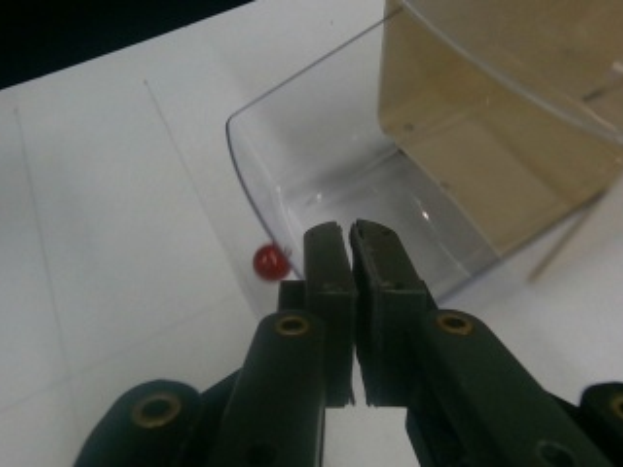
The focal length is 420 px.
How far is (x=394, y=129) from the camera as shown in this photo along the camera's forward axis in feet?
0.805

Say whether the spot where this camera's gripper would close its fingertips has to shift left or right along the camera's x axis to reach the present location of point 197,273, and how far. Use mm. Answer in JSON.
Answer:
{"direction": "left", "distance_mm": 68}

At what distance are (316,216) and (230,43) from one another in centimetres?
17.9

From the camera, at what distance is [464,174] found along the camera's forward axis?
225 mm

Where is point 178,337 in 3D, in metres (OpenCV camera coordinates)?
(-0.065, 0.051, 0.205)

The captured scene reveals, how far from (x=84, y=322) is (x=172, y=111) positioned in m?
0.153

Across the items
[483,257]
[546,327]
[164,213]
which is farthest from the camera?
[164,213]

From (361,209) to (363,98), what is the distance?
0.067m

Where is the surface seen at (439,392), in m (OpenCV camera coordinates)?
(0.019, 0.023, 0.062)

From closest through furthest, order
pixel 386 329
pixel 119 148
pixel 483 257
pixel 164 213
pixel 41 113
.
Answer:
pixel 386 329 → pixel 483 257 → pixel 164 213 → pixel 119 148 → pixel 41 113

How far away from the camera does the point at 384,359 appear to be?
0.076 metres

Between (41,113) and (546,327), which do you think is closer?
(546,327)

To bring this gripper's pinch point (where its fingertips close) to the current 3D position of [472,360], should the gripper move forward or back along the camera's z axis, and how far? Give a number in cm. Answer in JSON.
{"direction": "back", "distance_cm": 5.0}

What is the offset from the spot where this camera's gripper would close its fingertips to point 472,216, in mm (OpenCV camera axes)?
(72, -15, 98)

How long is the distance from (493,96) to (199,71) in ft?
0.671

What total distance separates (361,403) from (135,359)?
0.108m

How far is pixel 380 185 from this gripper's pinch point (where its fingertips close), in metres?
0.137

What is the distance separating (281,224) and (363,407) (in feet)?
0.336

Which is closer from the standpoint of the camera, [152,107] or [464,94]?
[464,94]

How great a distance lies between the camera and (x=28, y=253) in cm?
23.7

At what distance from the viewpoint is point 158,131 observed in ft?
0.926

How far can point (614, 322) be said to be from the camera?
19.2 cm

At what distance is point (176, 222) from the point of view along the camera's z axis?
24.1 cm

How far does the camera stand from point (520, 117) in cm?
24.0

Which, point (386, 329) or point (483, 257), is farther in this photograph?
point (483, 257)

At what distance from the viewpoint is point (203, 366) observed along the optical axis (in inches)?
7.72

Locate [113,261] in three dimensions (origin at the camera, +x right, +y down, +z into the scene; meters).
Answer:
(-0.108, 0.015, 0.231)
